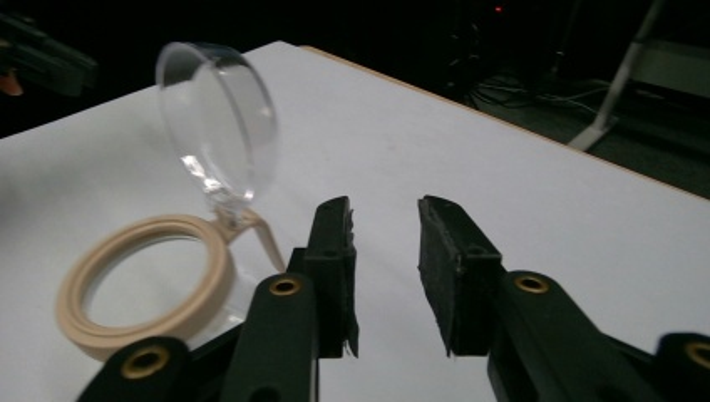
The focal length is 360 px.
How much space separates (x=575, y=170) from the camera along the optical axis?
0.357m

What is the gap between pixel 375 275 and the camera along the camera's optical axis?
0.280m

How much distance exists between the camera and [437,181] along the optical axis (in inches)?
13.92

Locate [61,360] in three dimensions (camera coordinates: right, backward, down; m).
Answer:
(-0.196, -0.241, 0.106)

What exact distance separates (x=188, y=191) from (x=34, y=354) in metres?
0.170

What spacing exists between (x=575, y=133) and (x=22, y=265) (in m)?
1.787

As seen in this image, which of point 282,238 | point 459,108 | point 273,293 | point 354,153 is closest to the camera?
point 273,293

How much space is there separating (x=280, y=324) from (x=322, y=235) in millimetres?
28

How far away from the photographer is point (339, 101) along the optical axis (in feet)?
1.564

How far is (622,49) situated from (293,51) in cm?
172.4

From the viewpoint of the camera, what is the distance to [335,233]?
8.7 centimetres

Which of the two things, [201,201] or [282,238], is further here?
[201,201]

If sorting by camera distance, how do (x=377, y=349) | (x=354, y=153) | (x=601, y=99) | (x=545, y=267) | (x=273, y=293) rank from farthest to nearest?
1. (x=601, y=99)
2. (x=354, y=153)
3. (x=545, y=267)
4. (x=377, y=349)
5. (x=273, y=293)

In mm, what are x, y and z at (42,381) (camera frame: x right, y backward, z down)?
(-200, -233, 115)

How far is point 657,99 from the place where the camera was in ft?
5.734

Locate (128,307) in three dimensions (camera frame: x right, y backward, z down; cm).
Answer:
(-16.8, -26.9, 7.9)

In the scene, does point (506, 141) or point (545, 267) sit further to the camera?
point (506, 141)

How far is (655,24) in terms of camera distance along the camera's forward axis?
1.268 metres

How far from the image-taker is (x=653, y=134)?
1.534 m

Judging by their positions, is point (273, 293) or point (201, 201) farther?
point (201, 201)

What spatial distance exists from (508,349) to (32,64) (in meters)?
0.392

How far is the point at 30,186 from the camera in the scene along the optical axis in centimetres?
37.2

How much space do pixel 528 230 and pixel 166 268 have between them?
300mm
